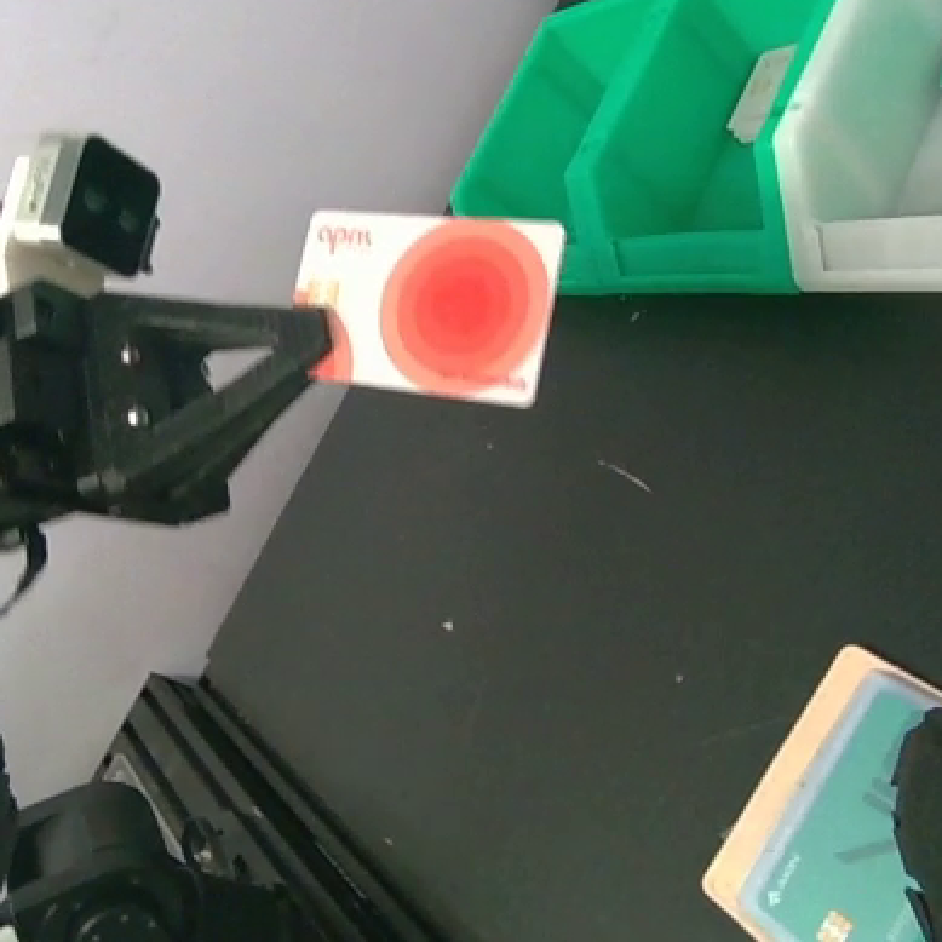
Q1. If a person looks straight into the lens, is the thin card near <439, 306> on their right side relative to the teal credit card near <826, 887>?
A1. yes

Q2. If this photo were rotated a quarter turn counterclockwise, would the thin card near <439, 306> end up below or above the teal credit card near <826, 887>?
A2. below

